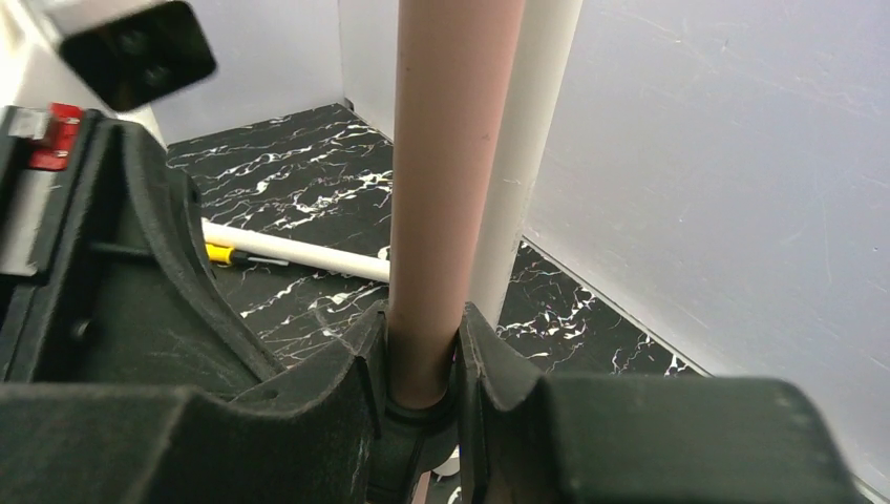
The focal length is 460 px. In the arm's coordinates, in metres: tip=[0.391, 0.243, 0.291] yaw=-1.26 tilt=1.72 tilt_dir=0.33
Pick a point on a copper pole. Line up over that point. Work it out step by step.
Copper pole: at (459, 34)
Where the gripper would land: below the picture
Gap right in the picture ≈ 0.001 m
Gap up in the picture ≈ -0.024 m (measured parallel to the ground, though from here the point appears above the landing spot)
Picture right, in the arm's axes = (cos(yaw), sin(yaw)) = (cos(-1.26), sin(-1.26)) = (0.306, -0.952)
Picture up, in the arm's axes = (-sin(yaw), cos(yaw)) = (0.952, 0.306)
Move = gap right × picture right + gap up × picture up = 0.001 × (0.306, -0.952) + (-0.024) × (0.952, 0.306) = (-0.023, -0.008) m
Goal = tip + move = (0.391, 0.243) + (-0.023, -0.008) = (0.368, 0.235) m
Length of the move = √((-0.023)² + (-0.008)²) = 0.024 m
Lined up already (within 0.02 m)? 0.024 ≥ 0.02, so no
